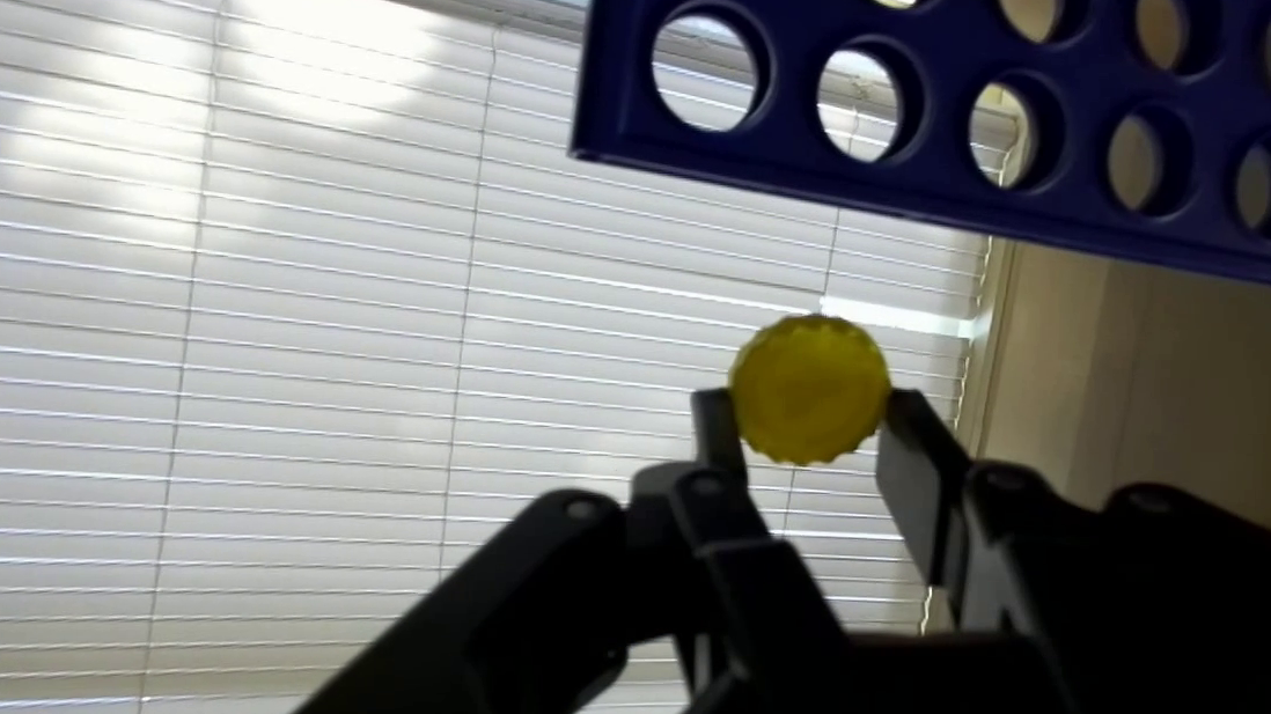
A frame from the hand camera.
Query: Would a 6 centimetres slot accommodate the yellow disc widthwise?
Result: Yes.
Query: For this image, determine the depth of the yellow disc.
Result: ~15.6 centimetres.
